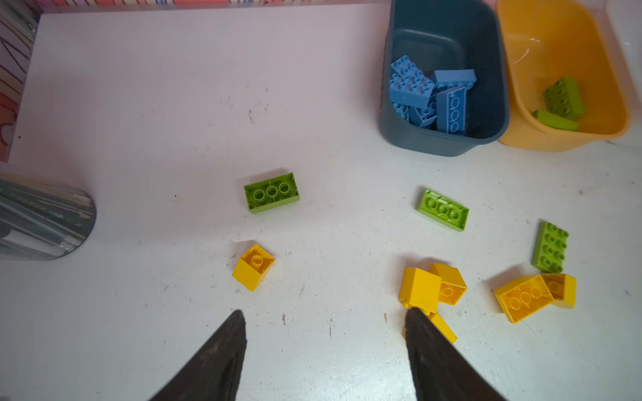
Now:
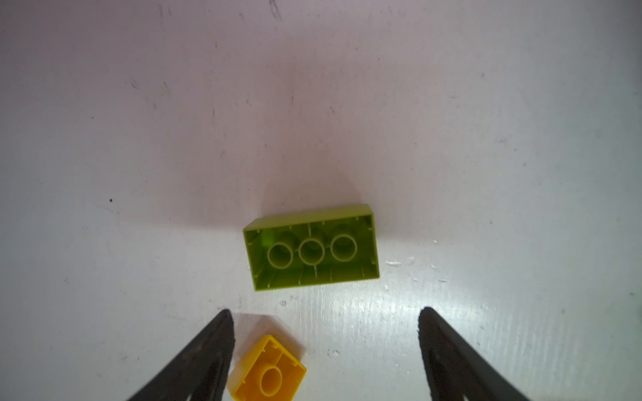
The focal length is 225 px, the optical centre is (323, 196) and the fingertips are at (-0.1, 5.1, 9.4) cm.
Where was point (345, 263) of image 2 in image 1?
[285, 193]
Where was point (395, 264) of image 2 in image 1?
[308, 201]
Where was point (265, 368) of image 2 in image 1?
[255, 256]
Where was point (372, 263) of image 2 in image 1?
[295, 190]
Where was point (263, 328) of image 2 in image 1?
[251, 247]
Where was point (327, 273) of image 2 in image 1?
[278, 198]
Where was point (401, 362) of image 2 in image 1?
[323, 250]
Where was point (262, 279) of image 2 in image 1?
[252, 206]
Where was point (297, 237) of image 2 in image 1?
[265, 186]
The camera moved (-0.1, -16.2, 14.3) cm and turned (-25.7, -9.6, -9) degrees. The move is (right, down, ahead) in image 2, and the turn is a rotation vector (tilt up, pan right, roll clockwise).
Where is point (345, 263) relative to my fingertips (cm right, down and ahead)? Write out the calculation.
In image 1: (285, 193)
Lens distortion: small
Without the rotation = (285, 193) rotated by (25.7, 9.6, 9) degrees = (331, 81)
Parallax in y = 81 - 263 = -182 px
Pixels from centre = 81 - 196 = -115 px
Depth = (focal length * move down - pixels from centre * move ahead) / parallax = (225 * (-16.2) - (-115) * 14.3) / (-182) = (-3645 - (-1644.5)) / (-182) = -2000.5 / (-182) = 11.0 cm
Right of the camera ~ 1.1 cm
Down from the camera ~ 3.0 cm
Offset = (right, down, depth) - fingertips = (1.1, 3.0, 11.0) - (-0.1, 5.1, 9.4) = (1.2, -2.1, 1.6) cm
Between the fingers? no
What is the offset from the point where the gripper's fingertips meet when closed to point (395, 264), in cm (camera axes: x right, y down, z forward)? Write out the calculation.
In image 1: (308, 201)
Lens distortion: small
Without the rotation = (308, 201) rotated by (25.7, 9.6, 9) degrees = (355, 94)
Parallax in y = 94 - 264 = -170 px
Pixels from centre = 94 - 196 = -102 px
Depth = (focal length * move down - pixels from centre * move ahead) / parallax = (225 * (-16.2) - (-102) * 14.3) / (-170) = (-3645 - (-1458.6)) / (-170) = -2186.4 / (-170) = 12.9 cm
Right of the camera ~ 4.1 cm
Down from the camera ~ 3.6 cm
Offset = (right, down, depth) - fingertips = (4.1, 3.6, 12.9) - (-0.1, 5.1, 9.4) = (4.2, -1.5, 3.5) cm
Between the fingers? no
